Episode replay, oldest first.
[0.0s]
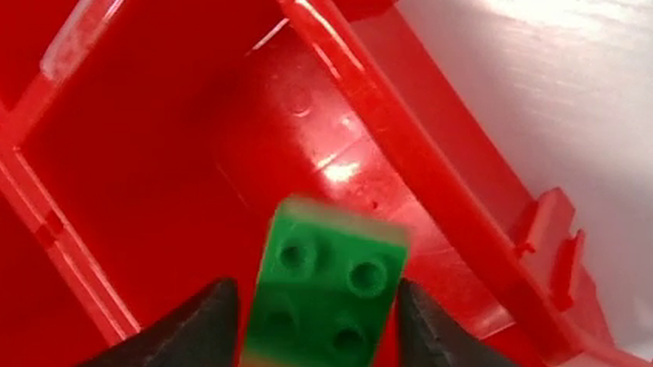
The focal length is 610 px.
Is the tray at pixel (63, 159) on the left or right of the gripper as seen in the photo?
left
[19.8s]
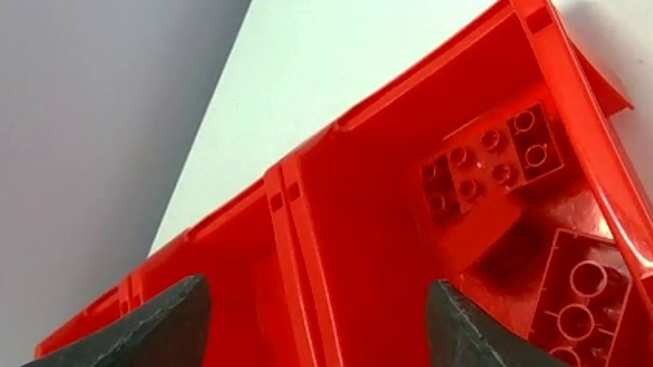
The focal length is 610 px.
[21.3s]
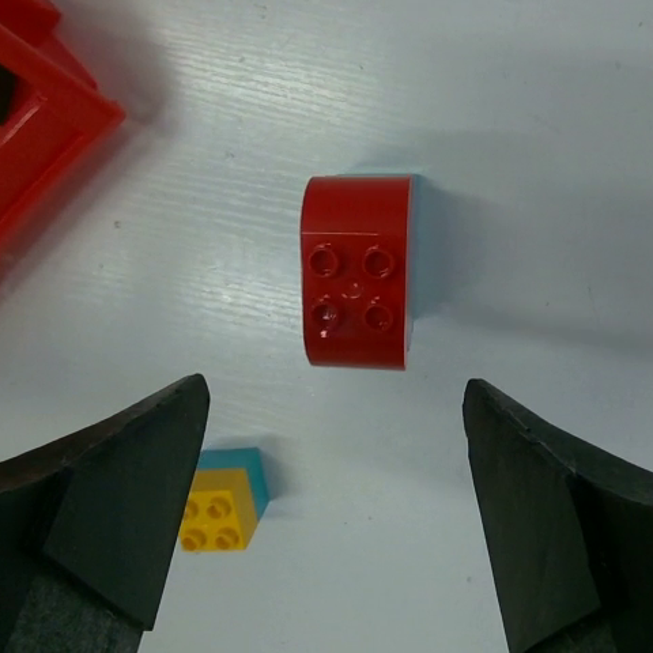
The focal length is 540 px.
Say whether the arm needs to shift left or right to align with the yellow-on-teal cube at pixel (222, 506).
left
